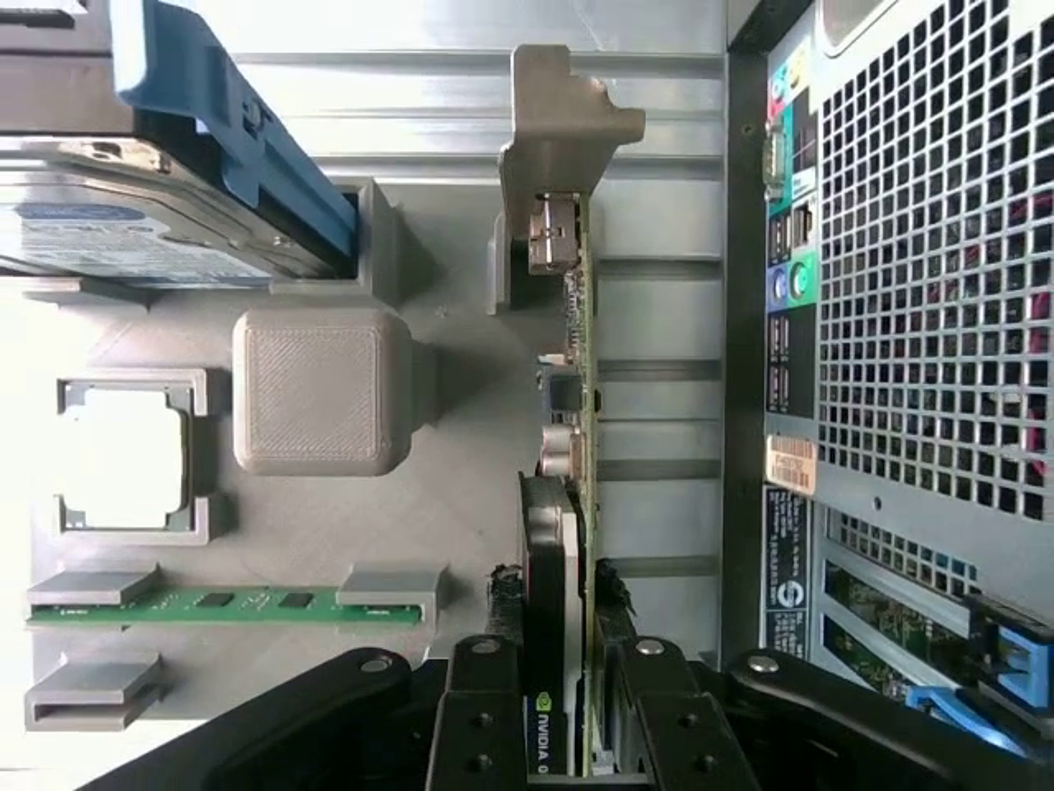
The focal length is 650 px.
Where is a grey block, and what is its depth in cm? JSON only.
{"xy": [323, 386], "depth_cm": 11.0}
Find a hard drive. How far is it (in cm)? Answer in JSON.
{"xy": [152, 173], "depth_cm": 10.9}
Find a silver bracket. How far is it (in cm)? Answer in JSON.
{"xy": [583, 122], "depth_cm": 11.7}
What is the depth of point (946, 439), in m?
0.14
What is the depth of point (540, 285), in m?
0.25
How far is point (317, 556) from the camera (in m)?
0.25
